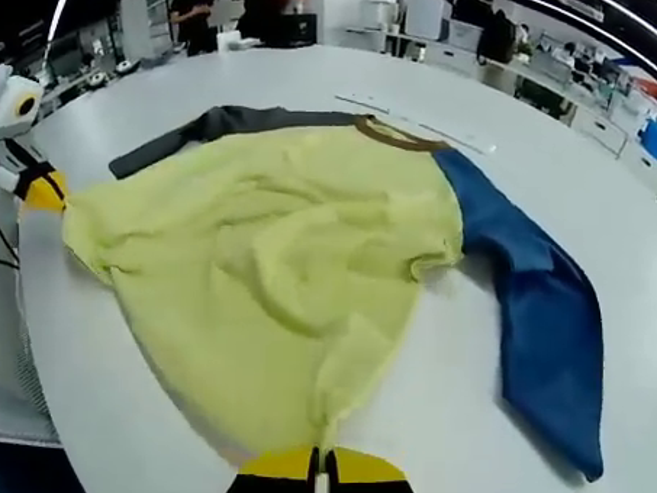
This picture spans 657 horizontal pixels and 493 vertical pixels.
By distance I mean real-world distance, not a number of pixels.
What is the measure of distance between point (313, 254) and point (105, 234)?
206 mm

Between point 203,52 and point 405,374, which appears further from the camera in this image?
point 203,52

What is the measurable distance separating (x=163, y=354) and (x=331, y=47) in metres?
1.31

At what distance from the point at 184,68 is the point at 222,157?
92.9cm

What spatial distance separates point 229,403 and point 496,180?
0.39 m

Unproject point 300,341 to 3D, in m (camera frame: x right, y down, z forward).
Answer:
(-0.016, 0.055, 0.172)

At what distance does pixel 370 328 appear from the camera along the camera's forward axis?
0.18m

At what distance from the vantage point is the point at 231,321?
18.3cm

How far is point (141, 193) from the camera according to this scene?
0.29 metres

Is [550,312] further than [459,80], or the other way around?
[459,80]

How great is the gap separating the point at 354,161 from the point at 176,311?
0.820ft

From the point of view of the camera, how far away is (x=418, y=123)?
1.513 ft

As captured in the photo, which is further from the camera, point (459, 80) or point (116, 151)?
point (459, 80)

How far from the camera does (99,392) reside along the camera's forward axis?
0.15m

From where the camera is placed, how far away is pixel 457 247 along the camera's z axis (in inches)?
9.57

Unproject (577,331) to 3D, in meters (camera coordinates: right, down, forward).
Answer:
(0.214, 0.059, 0.190)

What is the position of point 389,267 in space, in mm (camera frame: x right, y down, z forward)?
(44, 15, 221)

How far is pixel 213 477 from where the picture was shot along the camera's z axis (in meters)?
0.12

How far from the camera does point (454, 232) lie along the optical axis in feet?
0.85

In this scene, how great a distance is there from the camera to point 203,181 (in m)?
0.30

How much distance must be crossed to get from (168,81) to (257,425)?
3.325ft

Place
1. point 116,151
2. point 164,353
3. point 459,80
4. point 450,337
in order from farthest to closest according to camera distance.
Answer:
point 459,80 → point 116,151 → point 450,337 → point 164,353

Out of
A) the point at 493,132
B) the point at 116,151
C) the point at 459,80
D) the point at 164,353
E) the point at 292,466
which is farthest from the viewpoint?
the point at 459,80
